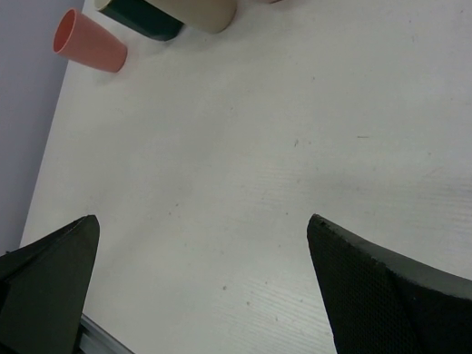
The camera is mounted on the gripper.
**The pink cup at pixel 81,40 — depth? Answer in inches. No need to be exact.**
22

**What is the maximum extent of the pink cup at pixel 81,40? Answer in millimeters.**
122

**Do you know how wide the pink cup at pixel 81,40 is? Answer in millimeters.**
68

